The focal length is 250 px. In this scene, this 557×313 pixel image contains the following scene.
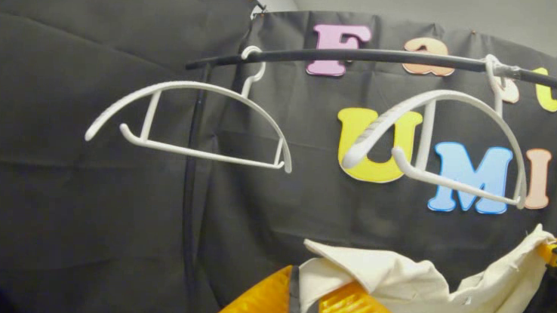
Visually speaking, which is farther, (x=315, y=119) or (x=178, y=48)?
(x=315, y=119)

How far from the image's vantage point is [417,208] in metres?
0.781

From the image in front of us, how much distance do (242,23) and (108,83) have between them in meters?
0.891

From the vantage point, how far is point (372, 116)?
0.914m

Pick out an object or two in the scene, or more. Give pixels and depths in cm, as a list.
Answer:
- rail (393,57): 25.9 cm

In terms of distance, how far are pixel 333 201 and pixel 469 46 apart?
112.2 centimetres

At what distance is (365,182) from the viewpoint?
858mm

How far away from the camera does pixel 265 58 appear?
0.341 meters

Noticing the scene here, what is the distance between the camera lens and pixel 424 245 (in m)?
0.749

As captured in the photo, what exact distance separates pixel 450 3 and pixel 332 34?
78.49 inches

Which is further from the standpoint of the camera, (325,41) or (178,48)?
(325,41)

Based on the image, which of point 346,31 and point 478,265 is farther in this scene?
point 346,31

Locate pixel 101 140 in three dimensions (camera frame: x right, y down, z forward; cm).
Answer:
(-52.5, -4.3, 56.7)

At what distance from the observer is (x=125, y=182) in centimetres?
65.5

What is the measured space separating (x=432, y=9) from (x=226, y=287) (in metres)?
3.317

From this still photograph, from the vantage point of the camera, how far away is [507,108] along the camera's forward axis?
27.77 inches

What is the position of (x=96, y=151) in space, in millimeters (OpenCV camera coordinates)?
(-533, -8, 554)

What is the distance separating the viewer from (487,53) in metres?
0.763
